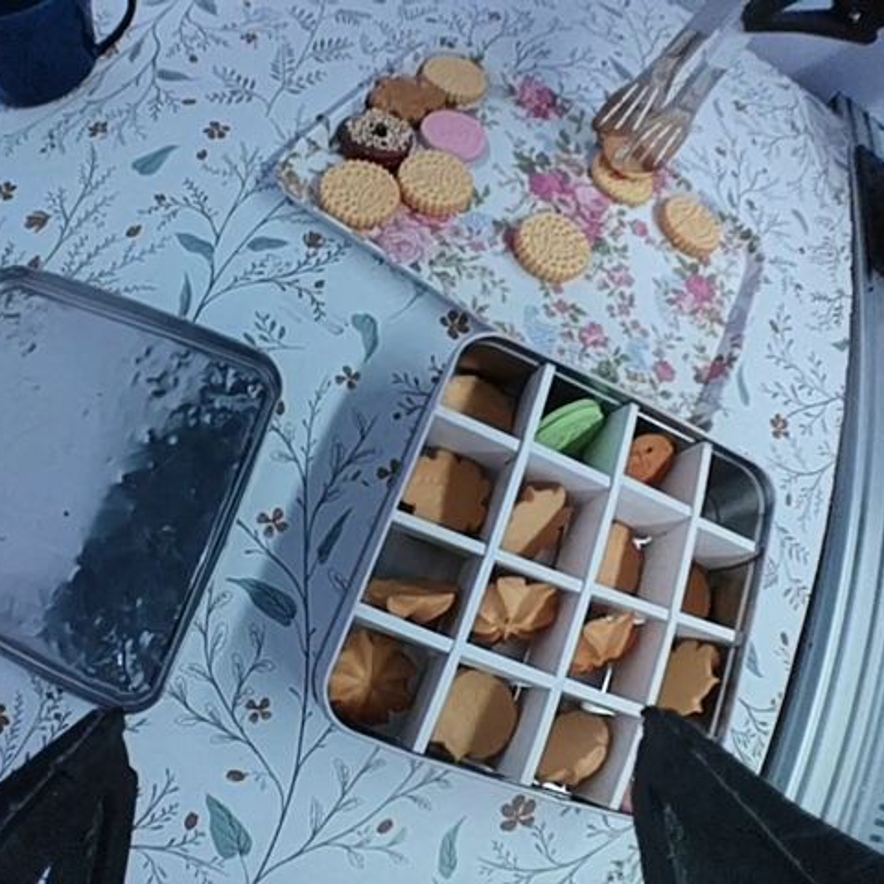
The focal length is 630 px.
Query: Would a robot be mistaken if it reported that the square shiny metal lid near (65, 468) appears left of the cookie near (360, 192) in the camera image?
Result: no
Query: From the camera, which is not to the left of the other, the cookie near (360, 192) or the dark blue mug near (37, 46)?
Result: the cookie
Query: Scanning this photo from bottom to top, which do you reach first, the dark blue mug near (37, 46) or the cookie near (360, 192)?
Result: the cookie
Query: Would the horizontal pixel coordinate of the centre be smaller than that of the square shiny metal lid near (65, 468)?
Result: no
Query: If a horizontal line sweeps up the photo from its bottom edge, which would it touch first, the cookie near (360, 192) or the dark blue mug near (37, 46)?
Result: the cookie
